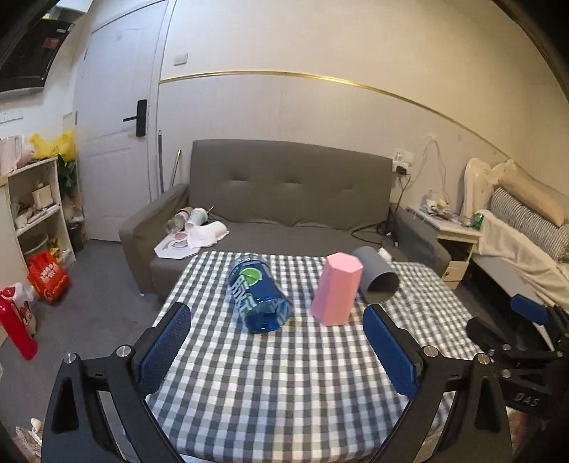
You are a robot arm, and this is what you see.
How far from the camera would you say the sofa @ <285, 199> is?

116.5 cm

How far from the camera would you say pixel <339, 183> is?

113.8 cm

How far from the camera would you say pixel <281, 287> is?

38.7 cm

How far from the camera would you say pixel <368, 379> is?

22.0 cm

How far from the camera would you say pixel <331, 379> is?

22.3 cm

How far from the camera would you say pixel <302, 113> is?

108.5 cm

